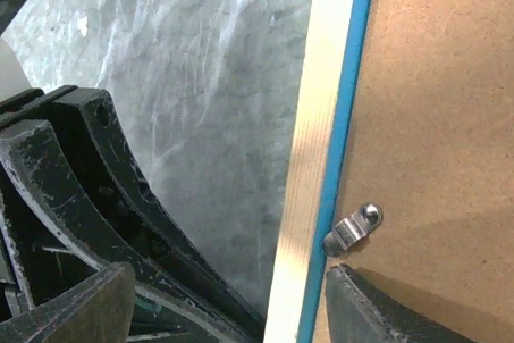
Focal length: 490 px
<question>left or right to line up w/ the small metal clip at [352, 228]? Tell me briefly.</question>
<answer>Looks like right.</answer>
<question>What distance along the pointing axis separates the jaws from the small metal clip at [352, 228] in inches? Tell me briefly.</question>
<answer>0.4 inches in the pointing direction.</answer>
